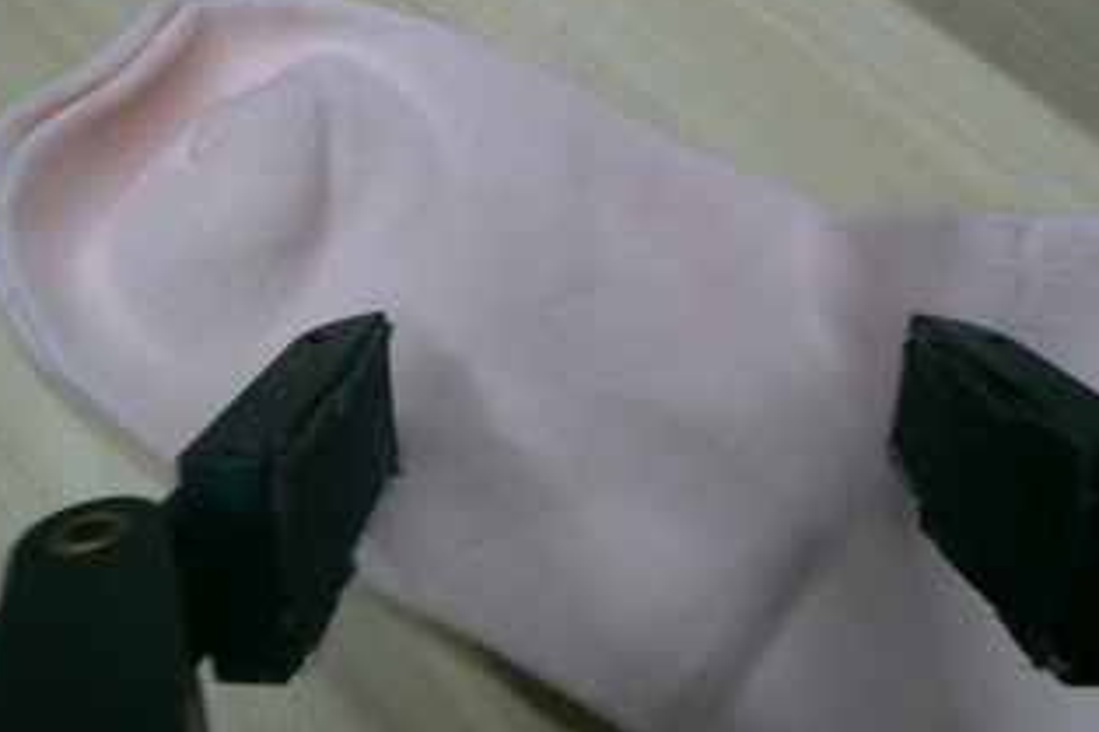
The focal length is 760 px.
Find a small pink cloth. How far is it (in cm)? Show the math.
Position in the image: (299, 166)
Edge pixels: (523, 665), (664, 133)
Span in the image = sqrt((664 - 523)^2 + (665 - 133)^2) = 550 px
Actual span ≈ 8.5 cm
Depth = focal length * actual span / span in the image = 760 * 8.5 / 550 = 11.7 cm
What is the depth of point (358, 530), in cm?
8.0
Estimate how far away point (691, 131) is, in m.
0.13
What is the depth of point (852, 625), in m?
0.11
